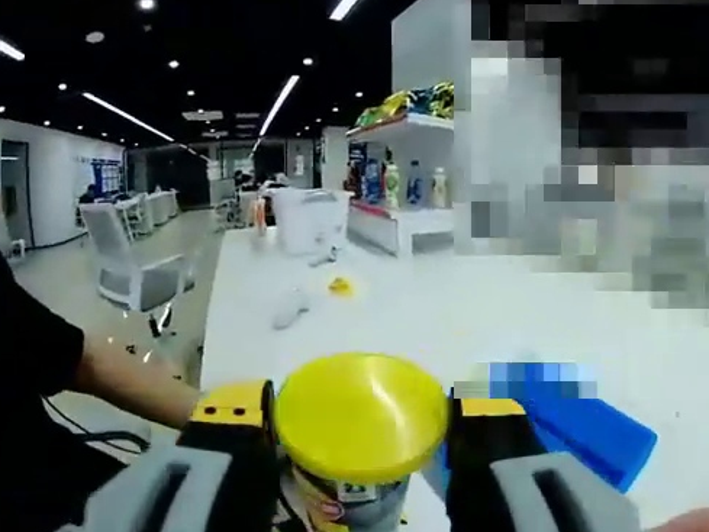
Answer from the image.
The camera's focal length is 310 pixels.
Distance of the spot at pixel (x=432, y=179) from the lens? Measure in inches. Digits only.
49.4

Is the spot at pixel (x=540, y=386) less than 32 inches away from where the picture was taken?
yes

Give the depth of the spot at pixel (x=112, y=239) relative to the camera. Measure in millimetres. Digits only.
1157

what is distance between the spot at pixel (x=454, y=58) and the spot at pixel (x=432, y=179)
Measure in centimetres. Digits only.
58.6

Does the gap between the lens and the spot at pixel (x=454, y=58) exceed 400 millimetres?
yes

